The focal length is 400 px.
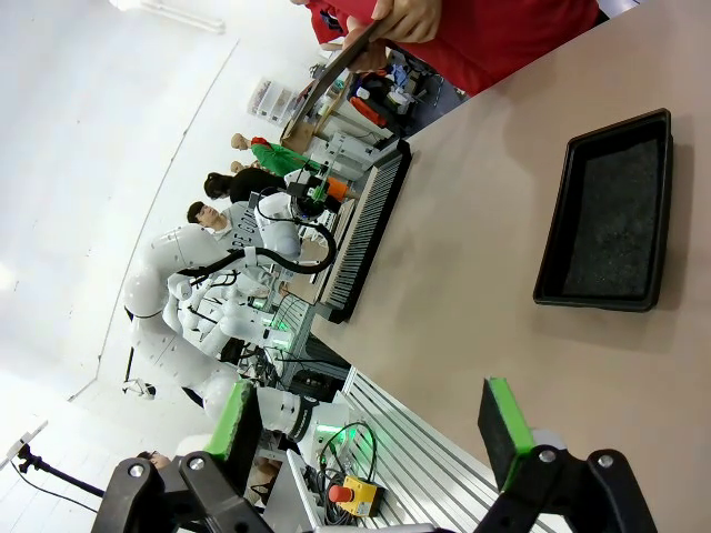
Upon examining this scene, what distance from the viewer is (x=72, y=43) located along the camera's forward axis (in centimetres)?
400.0

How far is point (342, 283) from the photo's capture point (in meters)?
1.004

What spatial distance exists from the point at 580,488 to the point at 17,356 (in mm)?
5875

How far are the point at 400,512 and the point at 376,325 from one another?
38.0 centimetres

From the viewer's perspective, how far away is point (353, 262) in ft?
3.282

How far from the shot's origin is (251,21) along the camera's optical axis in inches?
187.73

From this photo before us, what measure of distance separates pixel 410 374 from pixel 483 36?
59.0cm

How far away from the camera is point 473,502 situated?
1.753 feet

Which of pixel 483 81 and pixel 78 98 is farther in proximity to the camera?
pixel 78 98

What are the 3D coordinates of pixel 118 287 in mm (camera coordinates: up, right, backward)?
(-139, -3227, -4734)

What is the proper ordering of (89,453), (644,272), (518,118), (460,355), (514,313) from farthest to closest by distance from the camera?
(89,453) → (518,118) → (460,355) → (514,313) → (644,272)

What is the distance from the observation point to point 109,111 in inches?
174.20

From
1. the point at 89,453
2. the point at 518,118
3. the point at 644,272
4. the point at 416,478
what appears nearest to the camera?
the point at 644,272

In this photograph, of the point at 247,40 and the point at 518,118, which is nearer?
the point at 518,118

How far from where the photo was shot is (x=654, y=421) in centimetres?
21.8

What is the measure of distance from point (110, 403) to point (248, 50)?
5.063 m

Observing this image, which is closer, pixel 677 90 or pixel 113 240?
pixel 677 90

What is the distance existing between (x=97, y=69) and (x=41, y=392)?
433.7 centimetres

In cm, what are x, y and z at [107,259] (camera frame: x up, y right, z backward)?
(23.6, -336.3, -464.5)

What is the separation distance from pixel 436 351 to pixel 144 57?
5901mm

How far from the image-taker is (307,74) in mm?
5225

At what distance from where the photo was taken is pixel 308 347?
2.143m

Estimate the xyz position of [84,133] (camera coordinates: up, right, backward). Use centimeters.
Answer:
(196.4, -373.8, -433.6)
